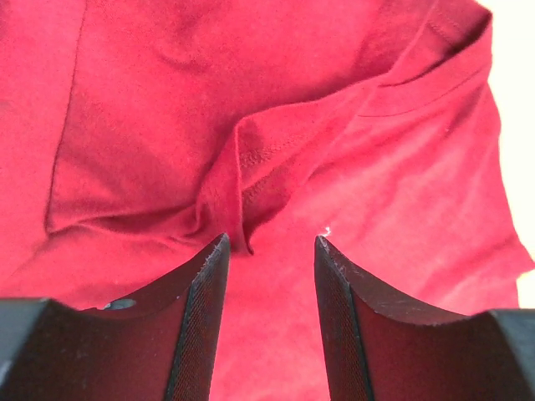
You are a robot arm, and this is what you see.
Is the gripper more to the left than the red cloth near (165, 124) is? no
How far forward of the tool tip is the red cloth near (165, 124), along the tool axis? Around 5.3 cm forward.
